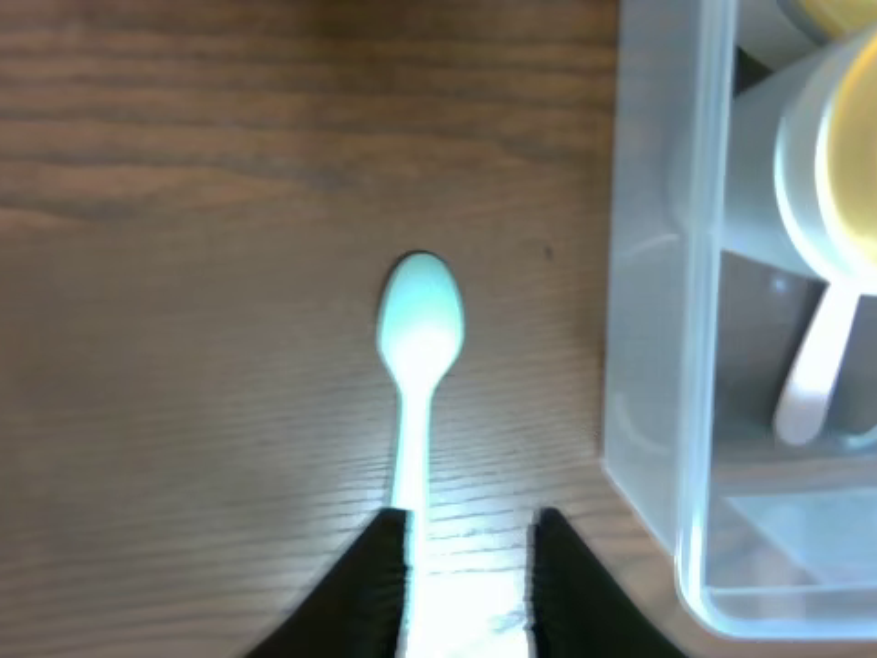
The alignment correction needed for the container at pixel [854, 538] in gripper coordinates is 16 cm to the right and 11 cm down.
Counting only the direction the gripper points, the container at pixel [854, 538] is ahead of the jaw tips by 10 cm.
